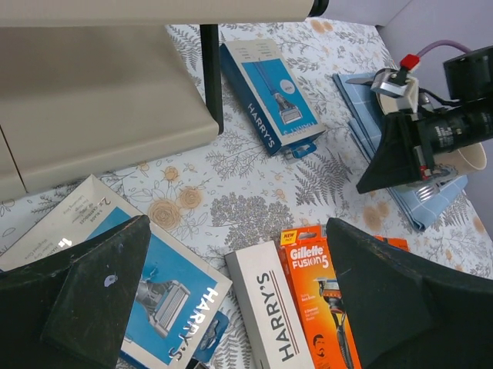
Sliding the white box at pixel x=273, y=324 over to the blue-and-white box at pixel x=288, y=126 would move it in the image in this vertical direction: up.
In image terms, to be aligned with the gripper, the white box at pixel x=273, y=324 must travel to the left.
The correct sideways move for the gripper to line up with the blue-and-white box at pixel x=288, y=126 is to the right.
